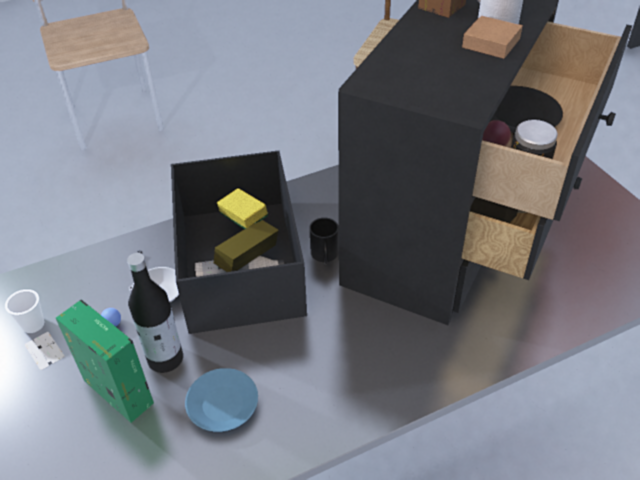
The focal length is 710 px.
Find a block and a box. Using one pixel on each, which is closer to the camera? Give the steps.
Block: at (245, 246), depth ~ 153.9 cm
Box: at (492, 36), depth ~ 131.5 cm
Depths: 131.5 < 153.9
Closer to the camera: box
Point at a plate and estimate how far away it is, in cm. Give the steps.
Pixel: (221, 399)
Edge pixels: (185, 399), (257, 399)
Span in the image = 257 - 185 = 72 px
Physical span ~ 14.2 cm
Distance from the camera = focal length * physical span / span in the image = 710 * 14.2 / 72 = 140.0 cm
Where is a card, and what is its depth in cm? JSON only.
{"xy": [44, 350], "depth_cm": 149.9}
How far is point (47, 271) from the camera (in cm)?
166.3
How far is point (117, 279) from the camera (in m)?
1.640
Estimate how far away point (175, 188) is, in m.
1.640
